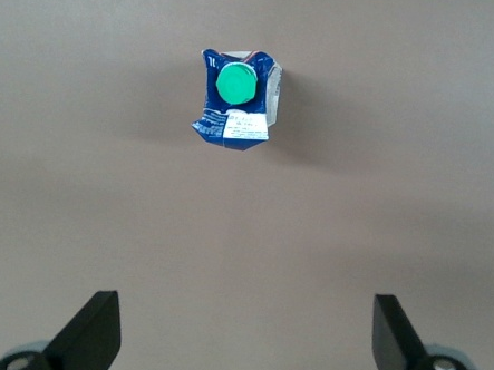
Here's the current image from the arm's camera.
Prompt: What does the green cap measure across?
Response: The real-world width of the green cap is close to 31 mm.

